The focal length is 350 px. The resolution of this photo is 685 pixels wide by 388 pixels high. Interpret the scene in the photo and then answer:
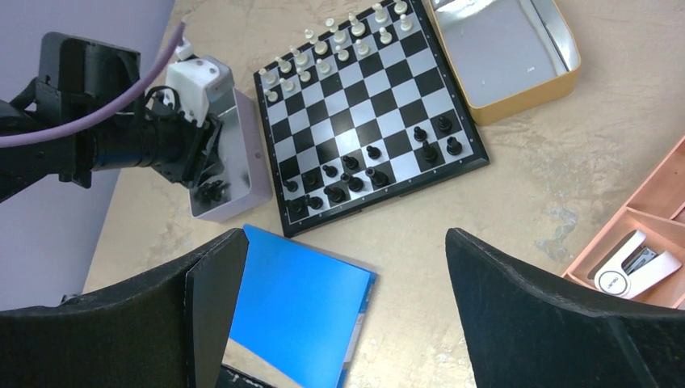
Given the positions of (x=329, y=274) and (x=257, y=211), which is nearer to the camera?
(x=329, y=274)

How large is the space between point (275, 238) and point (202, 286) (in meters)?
0.401

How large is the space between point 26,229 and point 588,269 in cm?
82.0

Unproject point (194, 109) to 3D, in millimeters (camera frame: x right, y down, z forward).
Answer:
(-176, -102, 397)

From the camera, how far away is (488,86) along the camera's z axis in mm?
427

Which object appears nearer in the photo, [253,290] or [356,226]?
[356,226]

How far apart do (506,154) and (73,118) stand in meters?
0.439

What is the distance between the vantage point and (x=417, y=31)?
1.538 feet

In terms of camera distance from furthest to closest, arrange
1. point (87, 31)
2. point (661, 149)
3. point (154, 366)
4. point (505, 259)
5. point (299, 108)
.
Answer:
point (87, 31)
point (299, 108)
point (661, 149)
point (505, 259)
point (154, 366)

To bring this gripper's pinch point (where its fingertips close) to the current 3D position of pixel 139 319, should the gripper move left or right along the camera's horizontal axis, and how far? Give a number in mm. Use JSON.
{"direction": "left", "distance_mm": 43}

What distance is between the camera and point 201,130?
0.408 meters

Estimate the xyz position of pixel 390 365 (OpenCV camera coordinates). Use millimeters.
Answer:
(48, 194, 408)

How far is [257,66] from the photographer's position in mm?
597

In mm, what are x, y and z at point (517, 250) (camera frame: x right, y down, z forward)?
(184, 56, 381)

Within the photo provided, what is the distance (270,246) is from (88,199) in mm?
430

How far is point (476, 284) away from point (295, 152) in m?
0.421

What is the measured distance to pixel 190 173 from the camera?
0.433 metres

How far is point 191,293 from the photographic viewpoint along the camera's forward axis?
9.7 cm

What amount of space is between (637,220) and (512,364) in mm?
313

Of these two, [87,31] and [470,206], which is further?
[87,31]

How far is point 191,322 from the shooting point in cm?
9.8

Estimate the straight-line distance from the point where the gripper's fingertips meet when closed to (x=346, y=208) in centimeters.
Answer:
30.6

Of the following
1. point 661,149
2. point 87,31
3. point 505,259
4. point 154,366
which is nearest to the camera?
point 154,366

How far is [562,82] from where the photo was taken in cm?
36.5

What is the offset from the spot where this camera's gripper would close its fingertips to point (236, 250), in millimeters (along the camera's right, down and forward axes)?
(-42, 5, -14)

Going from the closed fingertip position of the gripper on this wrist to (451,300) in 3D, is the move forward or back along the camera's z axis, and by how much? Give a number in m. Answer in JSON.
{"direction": "forward", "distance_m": 0.248}

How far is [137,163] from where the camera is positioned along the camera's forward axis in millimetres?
367
